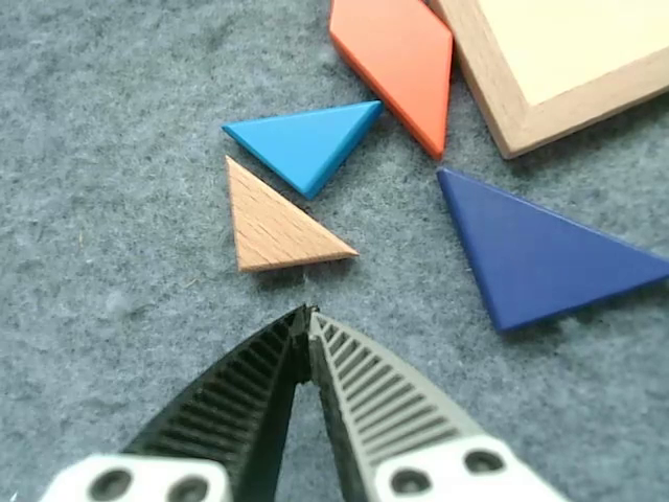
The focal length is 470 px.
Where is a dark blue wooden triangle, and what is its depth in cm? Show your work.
Location: (533, 256)
Edge pixels: (508, 330), (557, 215)
Apparent size = √((557 - 508)² + (330 - 215)²) = 125 px
True size ≈ 3.2 cm
Distance = focal length · true size / apparent size = 470 · 3.2 / 125 = 12.0 cm
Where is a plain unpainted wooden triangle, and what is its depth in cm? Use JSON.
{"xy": [274, 225], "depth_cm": 13.3}
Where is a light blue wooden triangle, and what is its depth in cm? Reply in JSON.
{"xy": [309, 142], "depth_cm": 13.4}
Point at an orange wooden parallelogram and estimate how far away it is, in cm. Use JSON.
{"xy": [396, 56], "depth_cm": 13.2}
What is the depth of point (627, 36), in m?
0.129
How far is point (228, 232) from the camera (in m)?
0.145
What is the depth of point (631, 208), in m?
0.128
